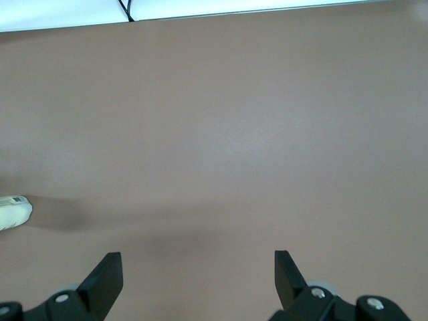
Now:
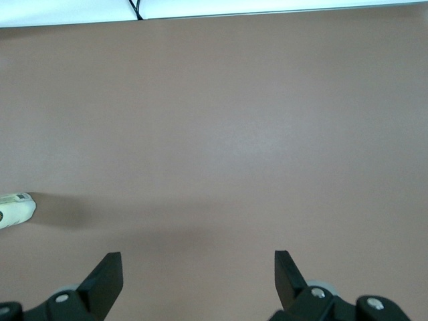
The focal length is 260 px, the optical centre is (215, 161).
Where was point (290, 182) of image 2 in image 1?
[284, 178]
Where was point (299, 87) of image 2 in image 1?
[291, 84]
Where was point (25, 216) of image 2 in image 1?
[21, 219]
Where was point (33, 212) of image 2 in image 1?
[30, 214]
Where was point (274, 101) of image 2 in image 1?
[266, 99]
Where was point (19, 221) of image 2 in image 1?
[16, 223]
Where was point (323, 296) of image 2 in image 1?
on the gripper
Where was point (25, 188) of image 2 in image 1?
[21, 191]
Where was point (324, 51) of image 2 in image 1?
[315, 47]
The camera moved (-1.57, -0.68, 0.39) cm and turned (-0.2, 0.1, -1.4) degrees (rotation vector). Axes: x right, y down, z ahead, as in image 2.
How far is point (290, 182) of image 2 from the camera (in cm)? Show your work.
In image 1: (284, 178)
Lens distortion: small
With the camera's turn undone = (284, 178) rotated by (0.2, -0.1, 1.4) degrees = (283, 179)
Shift in x = 283 − 290 = -7 px, too small to triangulate
Depth by eye ≈ 61.8 cm
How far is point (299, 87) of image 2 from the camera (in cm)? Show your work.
In image 1: (291, 84)
Lens distortion: small
With the camera's turn undone = (291, 84) rotated by (0.2, -0.1, 1.4) degrees = (292, 85)
Shift in x = 292 − 299 = -7 px, too small to triangulate
Depth by eye ≈ 62.4 cm
